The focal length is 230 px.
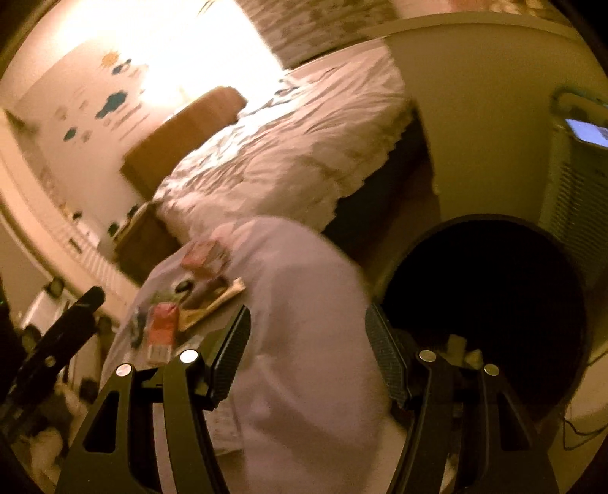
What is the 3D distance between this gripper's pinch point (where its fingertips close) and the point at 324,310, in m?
0.07

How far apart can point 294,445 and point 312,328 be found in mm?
100

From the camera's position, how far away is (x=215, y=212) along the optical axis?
0.68 meters

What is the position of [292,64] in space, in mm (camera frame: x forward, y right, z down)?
(1628, -117, -1733)

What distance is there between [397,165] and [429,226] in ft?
0.91

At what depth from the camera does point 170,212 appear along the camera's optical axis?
4.683ft

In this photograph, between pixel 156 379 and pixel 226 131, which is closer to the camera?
pixel 156 379

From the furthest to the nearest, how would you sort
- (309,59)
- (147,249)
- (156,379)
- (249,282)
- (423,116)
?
1. (147,249)
2. (309,59)
3. (423,116)
4. (249,282)
5. (156,379)

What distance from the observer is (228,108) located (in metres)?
2.25

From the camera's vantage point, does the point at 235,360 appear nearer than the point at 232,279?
Yes

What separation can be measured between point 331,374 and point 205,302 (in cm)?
19.2

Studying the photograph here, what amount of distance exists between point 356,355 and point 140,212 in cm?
224.5

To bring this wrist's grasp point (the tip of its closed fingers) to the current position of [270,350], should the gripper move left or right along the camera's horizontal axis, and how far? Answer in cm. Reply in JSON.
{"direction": "left", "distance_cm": 3.2}

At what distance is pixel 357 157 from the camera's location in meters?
0.69

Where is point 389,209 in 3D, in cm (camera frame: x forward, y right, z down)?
(99.8, 37.9, -20.0)

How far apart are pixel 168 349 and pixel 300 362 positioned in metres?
0.17

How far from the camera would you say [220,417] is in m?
0.17

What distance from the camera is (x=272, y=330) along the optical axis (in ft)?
0.69

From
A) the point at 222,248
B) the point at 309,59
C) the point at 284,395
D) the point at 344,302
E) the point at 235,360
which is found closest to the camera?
the point at 235,360

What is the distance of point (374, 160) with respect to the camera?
0.73 m

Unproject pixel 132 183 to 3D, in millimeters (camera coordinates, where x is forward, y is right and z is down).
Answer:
(1811, -1722, -703)

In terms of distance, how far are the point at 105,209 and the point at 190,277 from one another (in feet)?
7.56

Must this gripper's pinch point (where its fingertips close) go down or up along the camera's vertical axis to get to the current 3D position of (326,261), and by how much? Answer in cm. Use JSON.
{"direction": "up", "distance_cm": 2.9}

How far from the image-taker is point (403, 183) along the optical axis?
1.04 metres

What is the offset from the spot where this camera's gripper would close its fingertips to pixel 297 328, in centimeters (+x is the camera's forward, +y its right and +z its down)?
(6.9, -0.7, 2.8)

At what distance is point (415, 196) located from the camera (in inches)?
38.40
